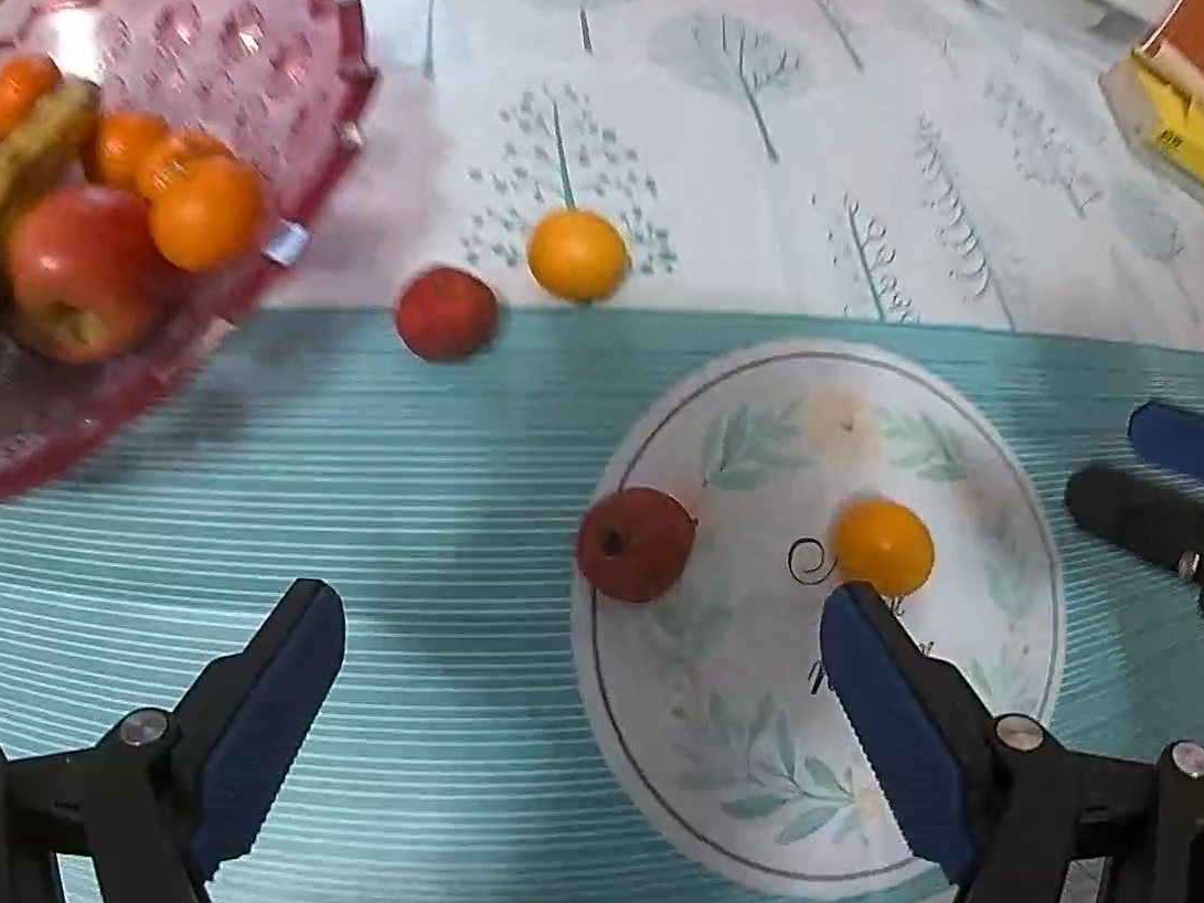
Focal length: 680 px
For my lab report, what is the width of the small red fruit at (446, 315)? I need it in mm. 34 mm
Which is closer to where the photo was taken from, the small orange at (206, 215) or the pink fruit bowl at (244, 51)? The small orange
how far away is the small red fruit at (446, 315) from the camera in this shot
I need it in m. 0.215 m
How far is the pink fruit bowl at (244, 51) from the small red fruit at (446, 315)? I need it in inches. 6.7 in
